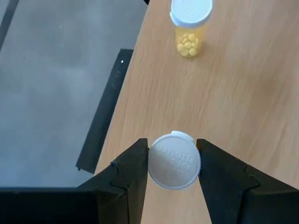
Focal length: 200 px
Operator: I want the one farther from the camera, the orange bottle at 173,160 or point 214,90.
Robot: Point 214,90 is more distant.
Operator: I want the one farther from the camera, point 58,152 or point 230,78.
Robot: Point 58,152 is more distant.
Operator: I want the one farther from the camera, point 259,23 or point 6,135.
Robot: Point 6,135 is more distant.
